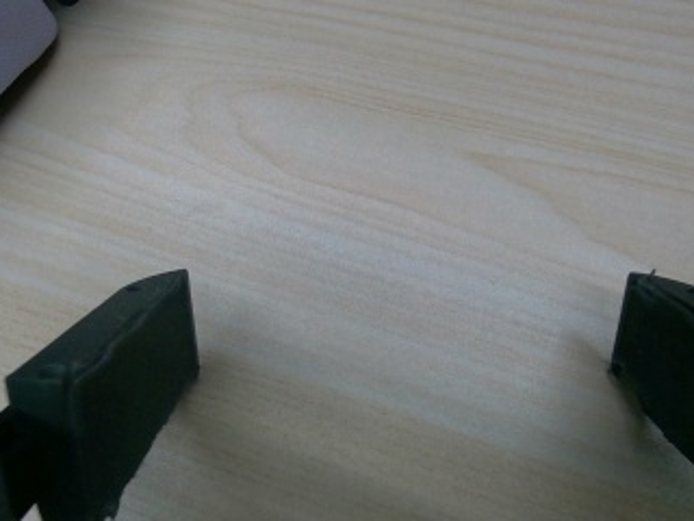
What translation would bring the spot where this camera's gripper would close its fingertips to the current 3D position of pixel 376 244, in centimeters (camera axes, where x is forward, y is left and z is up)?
(0.1, 0.5, 1.0)

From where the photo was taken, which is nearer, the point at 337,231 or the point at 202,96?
the point at 337,231

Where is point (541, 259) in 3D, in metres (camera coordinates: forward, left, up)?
(0.110, -0.046, 0.000)

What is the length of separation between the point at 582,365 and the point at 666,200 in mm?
52

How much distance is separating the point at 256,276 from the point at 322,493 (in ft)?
0.16

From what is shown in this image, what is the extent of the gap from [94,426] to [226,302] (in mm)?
49

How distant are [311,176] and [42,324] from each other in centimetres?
7.1

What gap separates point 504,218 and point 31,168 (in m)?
0.12

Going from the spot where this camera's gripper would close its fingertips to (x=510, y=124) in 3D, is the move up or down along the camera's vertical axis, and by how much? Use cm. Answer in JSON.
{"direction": "up", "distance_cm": 4.4}

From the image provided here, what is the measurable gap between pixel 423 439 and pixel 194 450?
0.04 m

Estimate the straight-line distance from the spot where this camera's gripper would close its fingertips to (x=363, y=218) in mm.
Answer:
19

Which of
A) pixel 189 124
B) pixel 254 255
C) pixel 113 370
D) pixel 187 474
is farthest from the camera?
pixel 189 124

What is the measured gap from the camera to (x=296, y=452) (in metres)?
0.09

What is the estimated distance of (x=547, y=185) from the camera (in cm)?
11.9

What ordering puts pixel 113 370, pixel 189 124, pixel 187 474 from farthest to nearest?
pixel 189 124 > pixel 187 474 > pixel 113 370

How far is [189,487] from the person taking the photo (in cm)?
9.0

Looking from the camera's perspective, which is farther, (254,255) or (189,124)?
(189,124)

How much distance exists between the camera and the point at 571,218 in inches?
4.51

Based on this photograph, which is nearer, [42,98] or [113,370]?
[113,370]

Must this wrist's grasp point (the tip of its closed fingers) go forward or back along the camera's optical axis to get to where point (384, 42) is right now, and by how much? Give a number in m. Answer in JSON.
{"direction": "forward", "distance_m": 0.034}

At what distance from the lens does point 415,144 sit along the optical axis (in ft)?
0.42

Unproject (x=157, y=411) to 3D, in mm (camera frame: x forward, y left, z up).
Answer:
(74, 29, -23)

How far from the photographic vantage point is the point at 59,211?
121mm

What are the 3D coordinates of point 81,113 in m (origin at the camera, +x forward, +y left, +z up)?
(0.136, 0.076, 0.042)

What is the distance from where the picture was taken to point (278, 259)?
11.2 cm

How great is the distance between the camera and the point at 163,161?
5.00 inches

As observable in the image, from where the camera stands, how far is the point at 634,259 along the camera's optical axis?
109 mm
